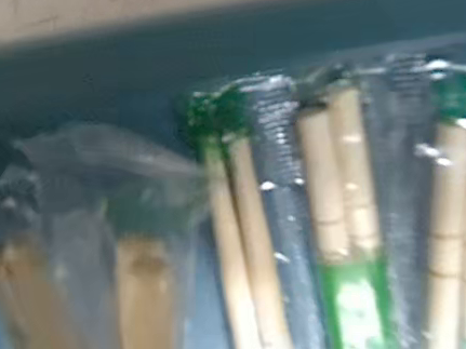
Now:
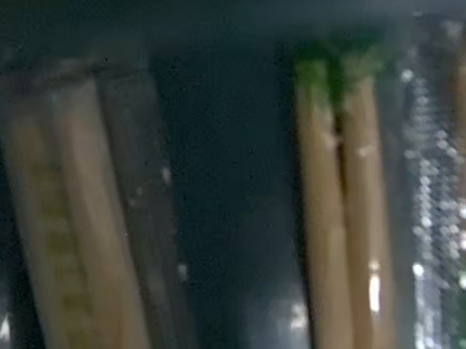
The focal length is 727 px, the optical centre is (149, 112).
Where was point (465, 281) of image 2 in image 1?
[324, 277]
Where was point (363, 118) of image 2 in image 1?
[243, 168]
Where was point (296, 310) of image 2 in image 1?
[215, 318]
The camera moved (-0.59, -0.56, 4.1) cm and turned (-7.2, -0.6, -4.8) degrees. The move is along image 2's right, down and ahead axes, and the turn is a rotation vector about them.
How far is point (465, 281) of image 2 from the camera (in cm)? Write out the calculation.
In image 1: (324, 277)
Lens distortion: small, but non-square pixels can throw off triangulation
Depth by eye ≈ 8.8 cm
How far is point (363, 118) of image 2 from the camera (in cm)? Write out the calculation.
In image 1: (243, 168)
Lens distortion: small
With the camera's turn undone = (243, 168) rotated by (7.2, 0.6, 4.8) degrees = (249, 85)
Disparity in x = 249 − 363 = -114 px
Pixels from centre = 249 − 149 = 100 px
Depth = (focal length × move right − pixels from centre × move ahead) / disparity = (727 × (-0.59) − 100 × 4.1) / (-114) = (-428.93 − 410) / (-114) = -838.93 / (-114) = 7.4 cm
